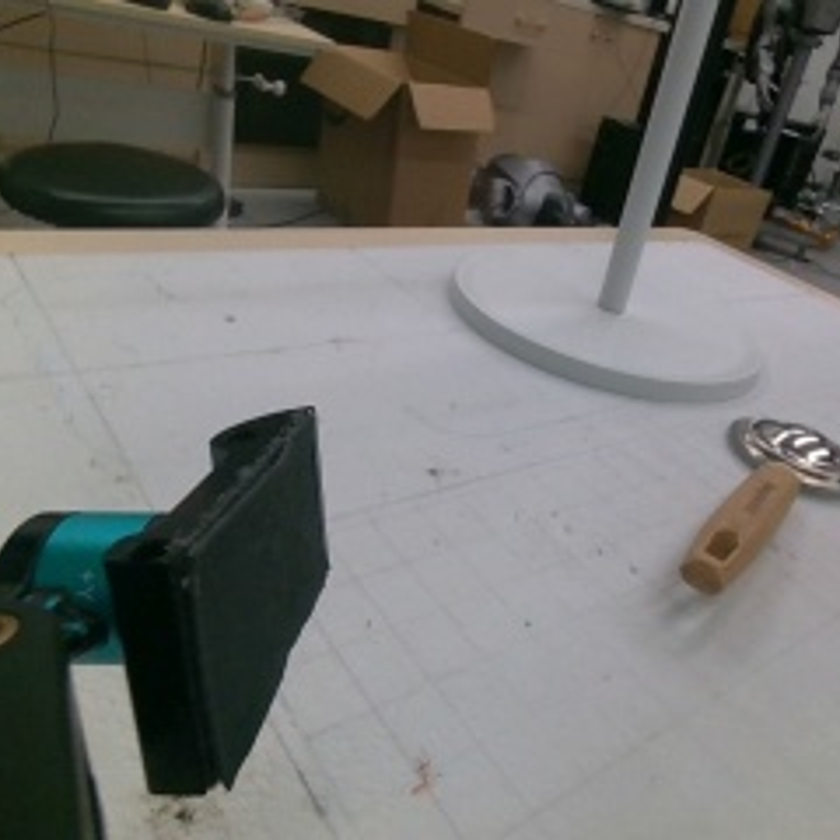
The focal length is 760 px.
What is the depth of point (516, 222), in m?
2.61
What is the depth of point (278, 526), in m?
0.09
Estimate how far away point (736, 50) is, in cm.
347.1
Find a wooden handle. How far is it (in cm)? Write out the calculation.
Position in the image: (736, 533)
Opposite edges: (718, 508), (760, 545)
Apparent size = √((760 - 718)² + (545 - 508)²) = 56 px
True size ≈ 2.0 cm
Distance from the camera = focal length · true size / apparent size = 760 · 2.0 / 56 = 27.1 cm
